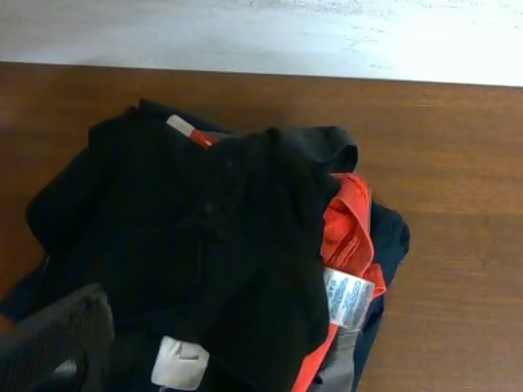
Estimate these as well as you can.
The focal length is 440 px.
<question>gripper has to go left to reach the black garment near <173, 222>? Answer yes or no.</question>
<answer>yes</answer>
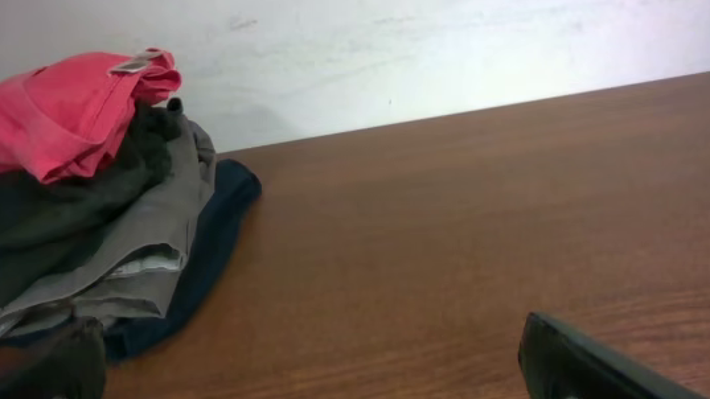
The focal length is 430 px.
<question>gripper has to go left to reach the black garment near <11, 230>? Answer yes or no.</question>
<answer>yes</answer>
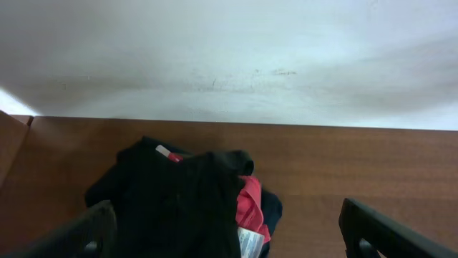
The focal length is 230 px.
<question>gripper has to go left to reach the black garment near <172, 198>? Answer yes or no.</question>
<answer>yes</answer>
